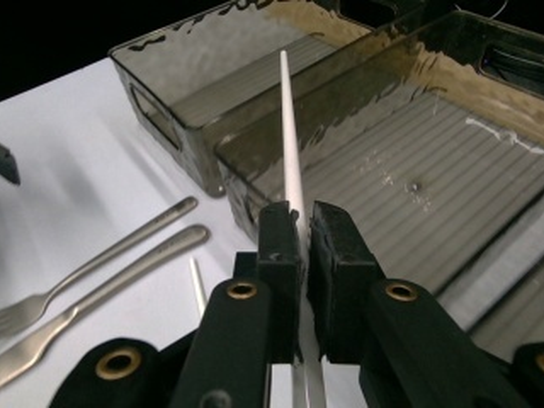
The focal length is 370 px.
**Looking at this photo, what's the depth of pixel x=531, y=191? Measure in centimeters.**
28.5cm.

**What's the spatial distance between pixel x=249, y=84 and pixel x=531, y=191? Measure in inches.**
11.1in.

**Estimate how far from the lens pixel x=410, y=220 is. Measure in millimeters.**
278mm.

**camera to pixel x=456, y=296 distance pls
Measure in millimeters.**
236mm.

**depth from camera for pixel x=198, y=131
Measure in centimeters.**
25.0cm.

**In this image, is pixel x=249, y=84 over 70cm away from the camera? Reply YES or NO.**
NO.

